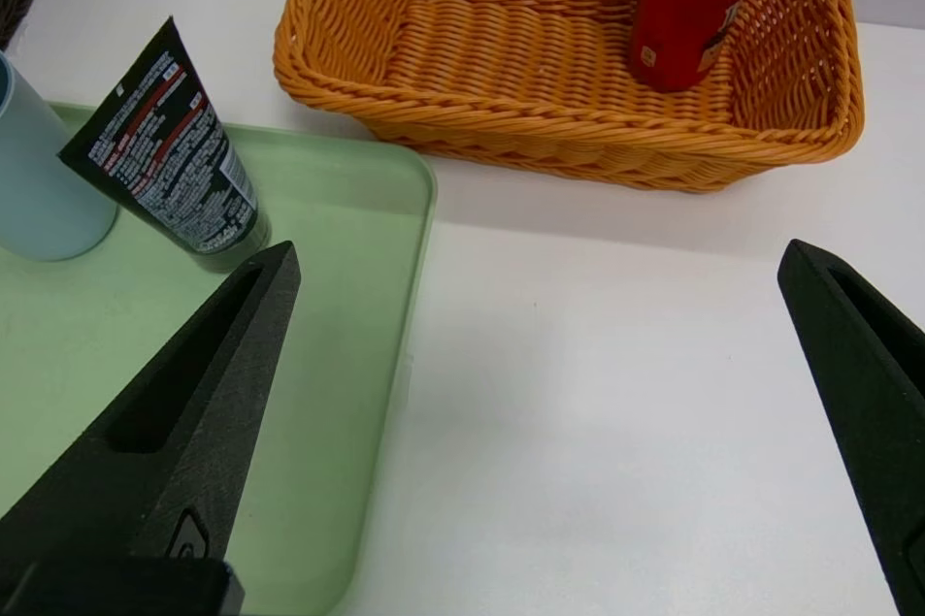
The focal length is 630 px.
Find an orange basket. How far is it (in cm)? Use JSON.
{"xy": [453, 33], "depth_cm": 42.8}
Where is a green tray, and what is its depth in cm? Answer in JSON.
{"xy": [5, 340], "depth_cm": 34.0}
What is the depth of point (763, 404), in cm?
33.4
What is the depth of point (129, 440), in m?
0.078
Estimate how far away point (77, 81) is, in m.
0.418
